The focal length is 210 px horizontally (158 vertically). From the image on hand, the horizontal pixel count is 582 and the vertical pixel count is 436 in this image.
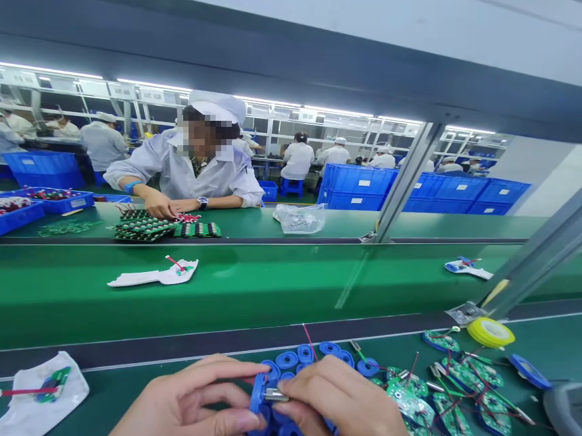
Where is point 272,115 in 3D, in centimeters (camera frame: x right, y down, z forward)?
(-30.4, -216.1, 346.3)

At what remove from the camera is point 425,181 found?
2.16 meters

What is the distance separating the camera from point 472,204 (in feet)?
8.17

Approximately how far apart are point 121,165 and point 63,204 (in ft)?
0.81

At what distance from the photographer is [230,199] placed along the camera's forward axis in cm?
88.9

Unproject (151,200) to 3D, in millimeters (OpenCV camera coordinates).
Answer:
(-446, -73, 667)

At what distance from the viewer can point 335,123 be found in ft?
13.56

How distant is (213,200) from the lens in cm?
86.9

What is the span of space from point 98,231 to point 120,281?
1.013 feet

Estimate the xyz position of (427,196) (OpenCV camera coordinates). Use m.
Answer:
(1.417, -0.290, 2.224)

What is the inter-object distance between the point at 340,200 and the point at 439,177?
42.20 inches

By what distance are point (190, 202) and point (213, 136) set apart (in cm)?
32.0

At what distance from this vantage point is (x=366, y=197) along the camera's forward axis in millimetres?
2053

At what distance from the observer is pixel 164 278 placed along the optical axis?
40.7cm

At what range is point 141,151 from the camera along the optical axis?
0.82 meters

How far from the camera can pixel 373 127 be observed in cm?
401.0
